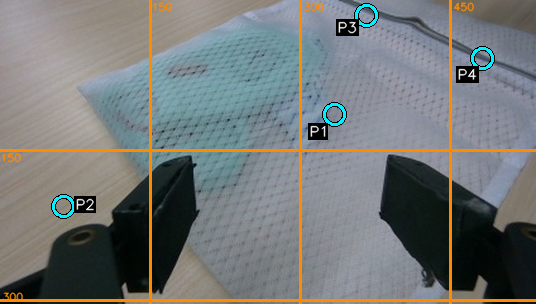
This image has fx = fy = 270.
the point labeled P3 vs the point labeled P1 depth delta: 102 mm
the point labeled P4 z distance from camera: 269 mm
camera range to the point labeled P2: 169 mm
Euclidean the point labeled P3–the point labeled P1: 177 mm
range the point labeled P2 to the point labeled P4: 376 mm
